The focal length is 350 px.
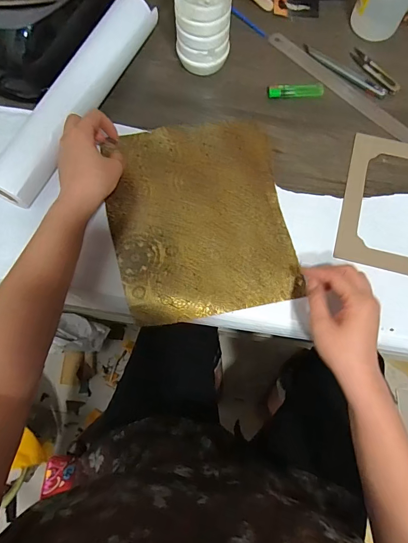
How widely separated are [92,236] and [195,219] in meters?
0.139

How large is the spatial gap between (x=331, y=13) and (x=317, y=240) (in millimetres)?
404

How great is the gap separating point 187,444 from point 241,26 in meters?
0.653

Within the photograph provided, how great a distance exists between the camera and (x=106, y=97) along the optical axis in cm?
52.6

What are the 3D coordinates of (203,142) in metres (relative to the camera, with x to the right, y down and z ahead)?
(-0.001, -0.187, 0.509)

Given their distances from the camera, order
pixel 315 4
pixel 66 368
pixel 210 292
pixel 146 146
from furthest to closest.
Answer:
1. pixel 66 368
2. pixel 315 4
3. pixel 146 146
4. pixel 210 292

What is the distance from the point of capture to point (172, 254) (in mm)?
464

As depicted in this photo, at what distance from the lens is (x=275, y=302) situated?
449 millimetres

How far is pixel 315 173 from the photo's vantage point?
0.503 meters

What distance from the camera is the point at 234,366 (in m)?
1.134

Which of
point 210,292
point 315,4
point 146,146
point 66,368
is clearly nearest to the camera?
point 210,292

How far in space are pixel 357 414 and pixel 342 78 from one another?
48.4 cm

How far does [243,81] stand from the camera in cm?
55.0

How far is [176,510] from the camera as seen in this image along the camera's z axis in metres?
0.268

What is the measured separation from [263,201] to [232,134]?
4.51 inches

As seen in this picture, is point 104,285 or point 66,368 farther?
point 66,368

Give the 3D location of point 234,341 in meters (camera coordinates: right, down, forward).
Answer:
(0.099, 0.230, 1.155)

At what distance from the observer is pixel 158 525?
0.252 metres

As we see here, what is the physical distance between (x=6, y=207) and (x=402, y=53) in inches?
25.58

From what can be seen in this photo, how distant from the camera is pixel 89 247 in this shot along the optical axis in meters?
0.472

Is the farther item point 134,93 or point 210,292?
point 134,93

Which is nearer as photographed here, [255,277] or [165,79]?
[255,277]

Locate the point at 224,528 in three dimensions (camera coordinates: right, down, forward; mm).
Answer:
(15, 188, 259)
